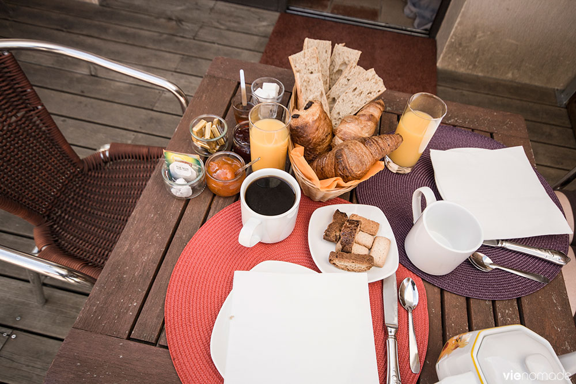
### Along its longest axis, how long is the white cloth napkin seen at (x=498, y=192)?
approximately 260 mm

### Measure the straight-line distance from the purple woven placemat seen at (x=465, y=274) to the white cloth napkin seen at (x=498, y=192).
approximately 169 mm

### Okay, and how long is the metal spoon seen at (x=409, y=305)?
approximately 125 mm

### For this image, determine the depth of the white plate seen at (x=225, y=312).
approximately 566 mm

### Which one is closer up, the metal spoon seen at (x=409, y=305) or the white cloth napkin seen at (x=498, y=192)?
the metal spoon

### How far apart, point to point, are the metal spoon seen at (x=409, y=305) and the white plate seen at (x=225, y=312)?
approximately 240 mm

